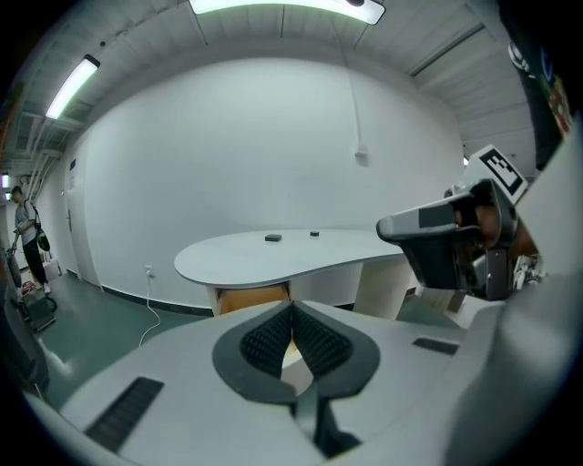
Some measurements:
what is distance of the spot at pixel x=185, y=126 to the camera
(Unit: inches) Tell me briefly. The spot at pixel x=185, y=126 appears at a camera distance of 28.3 inches.
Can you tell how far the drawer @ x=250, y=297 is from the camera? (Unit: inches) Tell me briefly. Seen from the camera, the drawer @ x=250, y=297 lies at a depth of 18.6 inches.
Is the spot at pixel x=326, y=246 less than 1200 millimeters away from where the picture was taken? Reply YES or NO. YES
